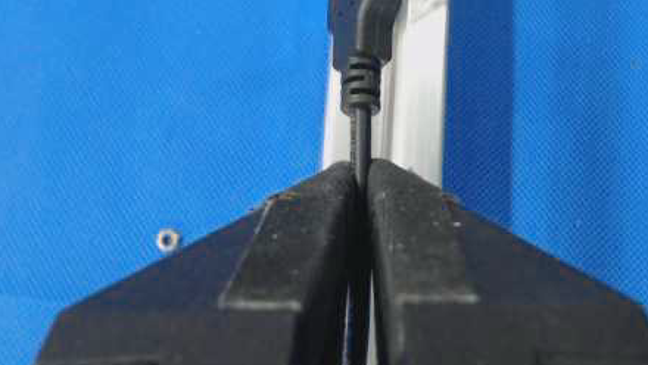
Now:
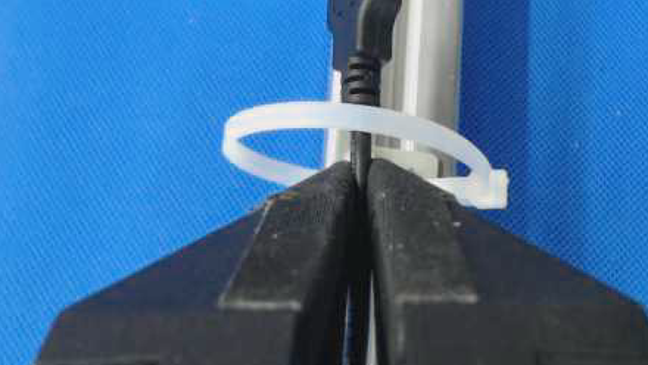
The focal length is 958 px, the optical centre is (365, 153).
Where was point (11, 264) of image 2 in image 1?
[73, 41]
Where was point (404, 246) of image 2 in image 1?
on the gripper
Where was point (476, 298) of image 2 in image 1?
on the gripper
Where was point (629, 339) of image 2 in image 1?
on the gripper
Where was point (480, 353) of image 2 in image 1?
on the gripper
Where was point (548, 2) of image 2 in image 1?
out of view
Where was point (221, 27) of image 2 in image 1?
out of view
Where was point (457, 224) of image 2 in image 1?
on the gripper
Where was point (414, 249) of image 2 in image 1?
on the gripper
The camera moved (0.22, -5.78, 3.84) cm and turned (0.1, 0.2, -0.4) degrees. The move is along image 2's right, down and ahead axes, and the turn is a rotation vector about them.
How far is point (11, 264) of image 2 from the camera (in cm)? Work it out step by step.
Match in image 1: (73, 41)
Lens distortion: small
Without the rotation = (73, 41) rotated by (-0.1, -0.2, 0.4) degrees = (70, 41)
Parallax in y = 41 − 264 = -223 px
Pixels from centre = 41 − 153 = -112 px
Depth = (focal length × move down − pixels from centre × move ahead) / parallax = (958 × (-5.78) − (-112) × 3.84) / (-223) = (-5537.24 − (-430.08)) / (-223) = -5107.16 / (-223) = 22.9 cm
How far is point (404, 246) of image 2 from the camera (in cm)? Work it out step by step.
Match in image 1: it moves with the camera, so can't triangulate
Depth ≈ 11.6 cm
